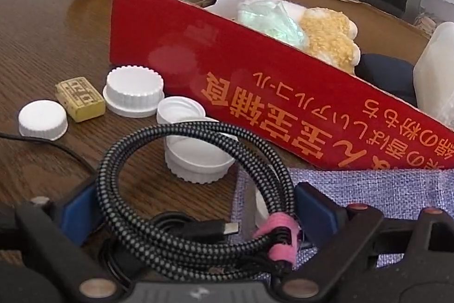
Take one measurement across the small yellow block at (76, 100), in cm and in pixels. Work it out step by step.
Real size ≈ 2.3 cm
Edge pixels: (65, 109), (95, 88)
Size in pixels = √((95 - 65)² + (109 - 88)²) = 37 px
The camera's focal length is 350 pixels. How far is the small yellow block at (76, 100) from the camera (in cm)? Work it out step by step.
Depth = focal length · real size / size in pixels = 350 · 2.3 / 37 = 21.8 cm
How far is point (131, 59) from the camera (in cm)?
24.8
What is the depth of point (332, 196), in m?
0.178
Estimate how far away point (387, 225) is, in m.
0.084
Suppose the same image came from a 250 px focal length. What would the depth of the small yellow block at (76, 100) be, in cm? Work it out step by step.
Depth = focal length · real size / size in pixels = 250 · 2.3 / 37 = 15.5 cm
